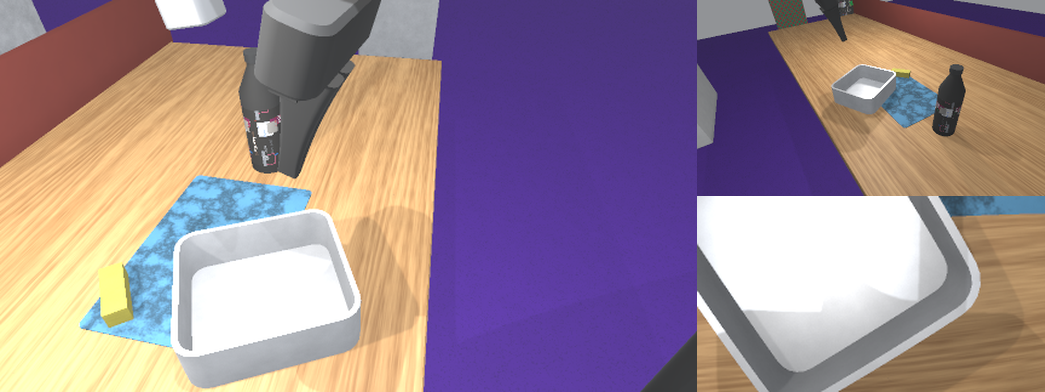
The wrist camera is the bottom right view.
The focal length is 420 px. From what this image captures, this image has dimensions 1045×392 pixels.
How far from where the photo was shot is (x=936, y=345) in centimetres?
35.6

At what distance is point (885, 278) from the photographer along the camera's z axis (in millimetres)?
335

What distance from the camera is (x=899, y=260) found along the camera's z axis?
0.333 m

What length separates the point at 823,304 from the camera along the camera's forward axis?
334mm

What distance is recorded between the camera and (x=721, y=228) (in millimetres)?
313

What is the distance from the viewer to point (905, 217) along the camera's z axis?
0.327 meters

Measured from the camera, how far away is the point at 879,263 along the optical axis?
332mm
